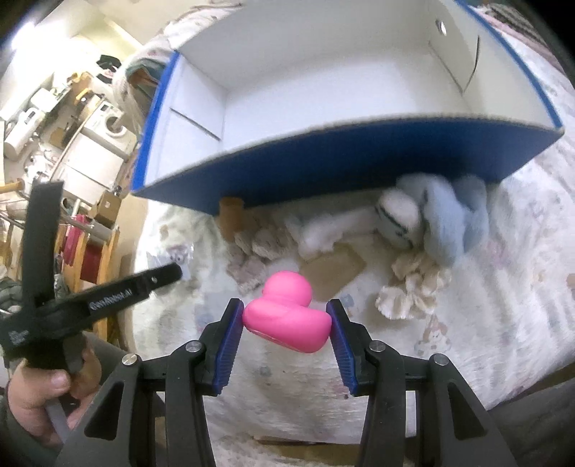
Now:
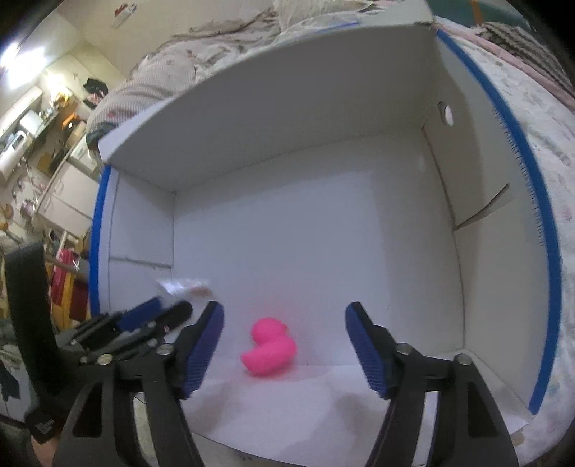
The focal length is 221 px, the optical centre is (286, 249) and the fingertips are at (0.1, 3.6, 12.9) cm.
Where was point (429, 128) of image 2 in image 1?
[433, 42]
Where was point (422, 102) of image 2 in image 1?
[425, 24]
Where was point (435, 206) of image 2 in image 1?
[445, 82]
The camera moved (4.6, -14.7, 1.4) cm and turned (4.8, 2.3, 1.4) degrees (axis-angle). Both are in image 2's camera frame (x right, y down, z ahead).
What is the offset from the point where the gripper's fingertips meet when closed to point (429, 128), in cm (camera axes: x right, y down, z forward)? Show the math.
Match in image 1: (433, 42)
Lens distortion: too large to triangulate
Depth ≈ 15.3 cm
Right of the camera ≈ 13.5 cm
Down from the camera ≈ -11.4 cm
From the fingertips = (right, down, depth) - fingertips = (13.5, -11.4, 15.3) - (0.1, 3.6, 12.9) = (13.4, -15.0, 2.4) cm
Would closing now pinch that exact spot? no
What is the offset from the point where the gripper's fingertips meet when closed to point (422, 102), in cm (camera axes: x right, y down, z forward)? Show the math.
Match in image 1: (425, 24)
Lens distortion: too large to triangulate
Depth ≈ 13.2 cm
Right of the camera ≈ 11.8 cm
Down from the camera ≈ -12.7 cm
From the fingertips = (right, down, depth) - fingertips = (11.8, -12.7, 13.2) - (0.1, 3.6, 12.9) = (11.7, -16.3, 0.3) cm
Would closing now pinch that exact spot? no
